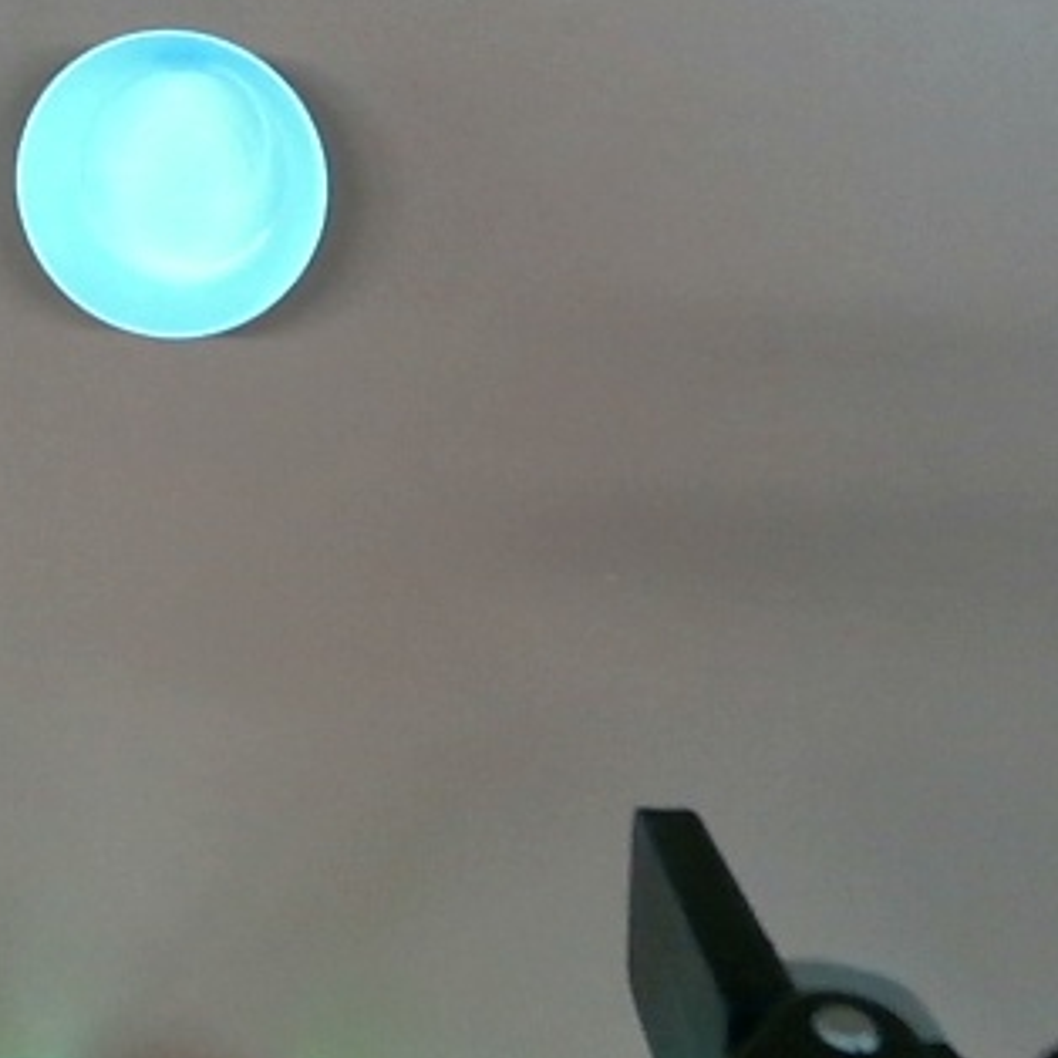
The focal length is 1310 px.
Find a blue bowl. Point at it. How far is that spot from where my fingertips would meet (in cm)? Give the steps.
Where the fingertips would meet: at (259, 837), depth ≈ 16.4 cm
Blue bowl: at (170, 170), depth ≈ 54.1 cm
Forward = object depth − fingertip depth = 54.1 − 16.4 = 37.7 cm
Right of the fingertips ≈ -6.2 cm
Down from the fingertips ≈ -13.9 cm
Distance = √(forward² + right² + down²) = √(37.7² + (-6.2)² + (-13.9)²) = 40.7 cm
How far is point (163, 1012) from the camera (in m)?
0.664
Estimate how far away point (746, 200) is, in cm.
55.1
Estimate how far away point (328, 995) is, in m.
0.662
